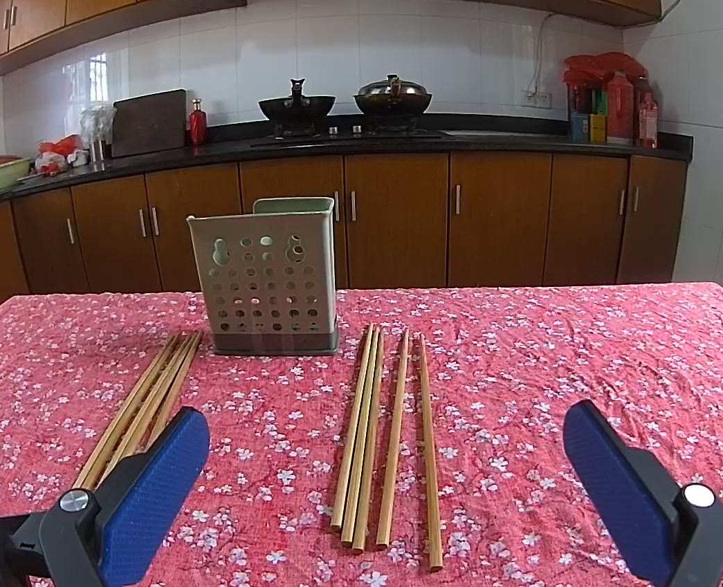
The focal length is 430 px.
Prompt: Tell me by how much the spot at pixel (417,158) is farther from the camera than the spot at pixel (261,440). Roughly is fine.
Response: The spot at pixel (417,158) sits 115 centimeters further back.

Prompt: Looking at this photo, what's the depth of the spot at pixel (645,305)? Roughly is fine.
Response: Somewhere near 49 centimeters.

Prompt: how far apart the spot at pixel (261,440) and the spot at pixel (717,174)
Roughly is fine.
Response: That's roughly 196 centimeters.

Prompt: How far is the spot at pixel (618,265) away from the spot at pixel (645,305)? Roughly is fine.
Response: Just about 138 centimeters.

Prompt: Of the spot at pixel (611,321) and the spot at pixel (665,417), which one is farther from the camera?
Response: The spot at pixel (611,321) is farther.

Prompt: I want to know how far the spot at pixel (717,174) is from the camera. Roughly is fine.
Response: 129 centimeters or so.

